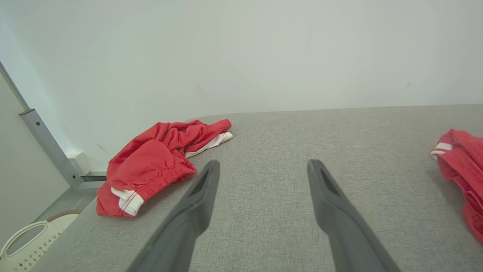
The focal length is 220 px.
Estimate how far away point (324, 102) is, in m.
0.626
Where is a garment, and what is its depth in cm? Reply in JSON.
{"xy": [150, 165], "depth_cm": 28.4}
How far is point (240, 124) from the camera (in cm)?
44.1
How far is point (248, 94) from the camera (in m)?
0.639
